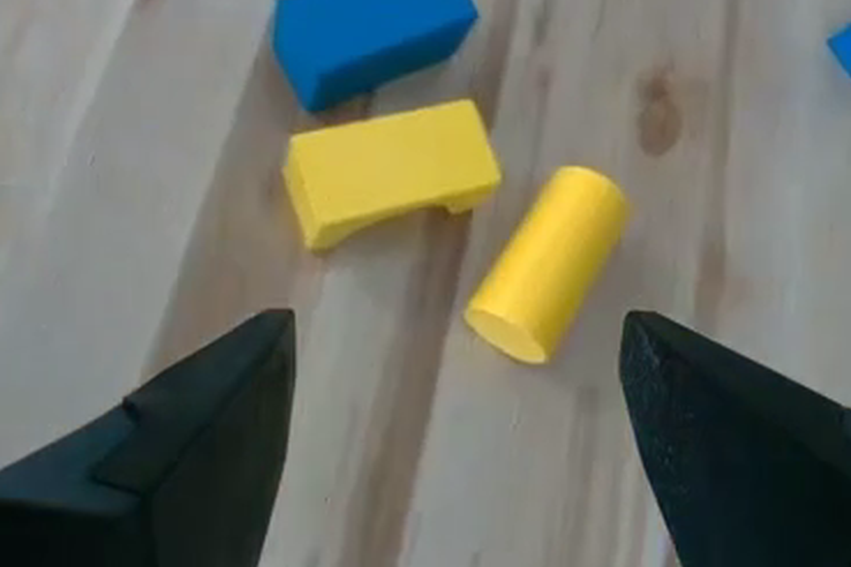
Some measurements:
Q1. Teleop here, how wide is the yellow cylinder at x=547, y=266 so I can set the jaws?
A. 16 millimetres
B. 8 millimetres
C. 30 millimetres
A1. C

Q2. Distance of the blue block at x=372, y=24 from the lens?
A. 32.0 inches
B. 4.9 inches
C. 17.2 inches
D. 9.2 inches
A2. D

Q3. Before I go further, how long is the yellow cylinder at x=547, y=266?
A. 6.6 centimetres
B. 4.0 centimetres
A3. A

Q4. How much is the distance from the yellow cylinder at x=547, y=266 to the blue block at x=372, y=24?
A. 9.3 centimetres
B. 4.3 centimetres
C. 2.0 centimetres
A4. A

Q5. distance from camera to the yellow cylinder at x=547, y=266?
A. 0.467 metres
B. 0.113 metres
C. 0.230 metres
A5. C

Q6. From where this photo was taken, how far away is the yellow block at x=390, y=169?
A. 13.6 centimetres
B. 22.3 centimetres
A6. B

